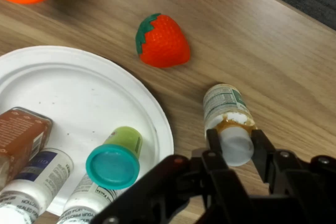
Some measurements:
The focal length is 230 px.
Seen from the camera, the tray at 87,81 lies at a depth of 24.0 cm.
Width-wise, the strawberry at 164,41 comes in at 4.3 cm.
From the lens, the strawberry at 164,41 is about 18.7 cm away.
